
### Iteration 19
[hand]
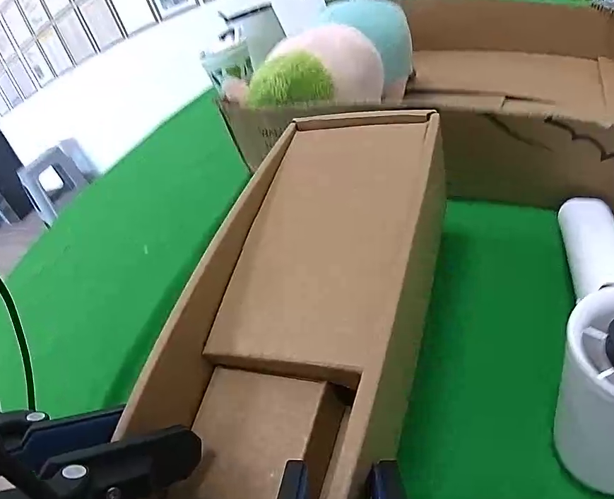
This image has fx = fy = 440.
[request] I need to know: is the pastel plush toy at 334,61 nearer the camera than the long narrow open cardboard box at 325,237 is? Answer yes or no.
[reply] no
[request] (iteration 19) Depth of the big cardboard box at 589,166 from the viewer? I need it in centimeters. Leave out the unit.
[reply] 23.9

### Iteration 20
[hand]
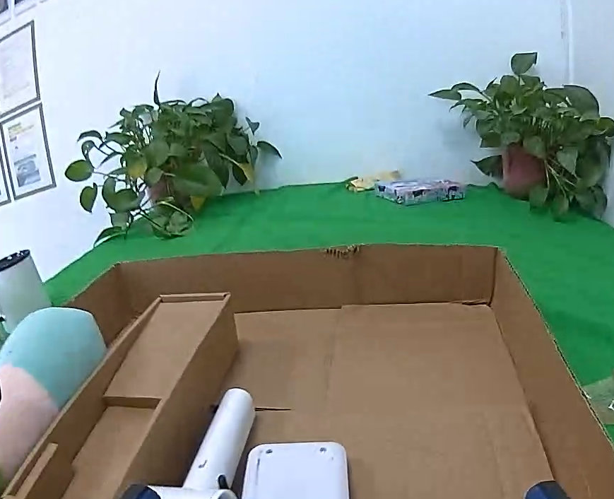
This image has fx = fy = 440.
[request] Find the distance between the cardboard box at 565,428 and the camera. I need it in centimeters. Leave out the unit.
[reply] 24.7

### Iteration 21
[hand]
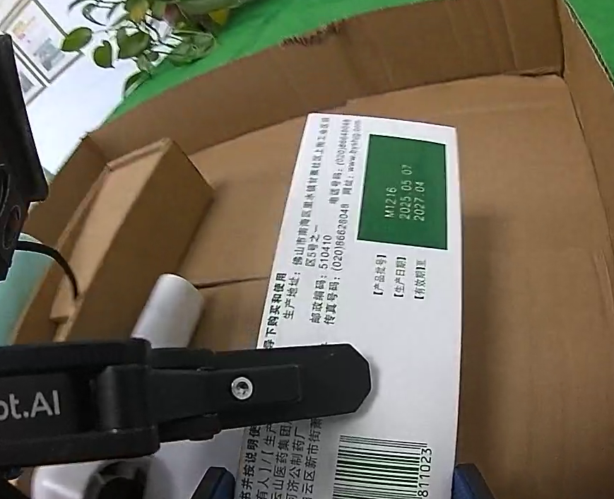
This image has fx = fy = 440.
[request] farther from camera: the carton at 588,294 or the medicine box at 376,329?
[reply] carton
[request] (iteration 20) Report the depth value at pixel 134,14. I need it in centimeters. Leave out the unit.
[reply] 127.1
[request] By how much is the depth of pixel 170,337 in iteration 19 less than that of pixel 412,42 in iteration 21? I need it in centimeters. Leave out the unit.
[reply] 15.3
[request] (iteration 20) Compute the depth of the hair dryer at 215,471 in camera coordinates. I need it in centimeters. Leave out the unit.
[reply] 25.4
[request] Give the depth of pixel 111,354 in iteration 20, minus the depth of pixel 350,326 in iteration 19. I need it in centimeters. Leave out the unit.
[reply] 19.2
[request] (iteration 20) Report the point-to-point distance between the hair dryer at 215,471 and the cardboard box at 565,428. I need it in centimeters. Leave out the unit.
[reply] 24.7
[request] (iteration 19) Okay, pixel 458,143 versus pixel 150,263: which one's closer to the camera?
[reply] pixel 458,143
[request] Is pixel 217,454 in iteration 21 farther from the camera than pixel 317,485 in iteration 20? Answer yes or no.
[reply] no
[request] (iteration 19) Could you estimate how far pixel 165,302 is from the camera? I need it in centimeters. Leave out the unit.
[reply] 31.8
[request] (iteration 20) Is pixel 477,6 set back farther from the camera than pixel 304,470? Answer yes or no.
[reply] yes
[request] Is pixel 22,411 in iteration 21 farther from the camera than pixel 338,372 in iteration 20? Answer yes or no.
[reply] no
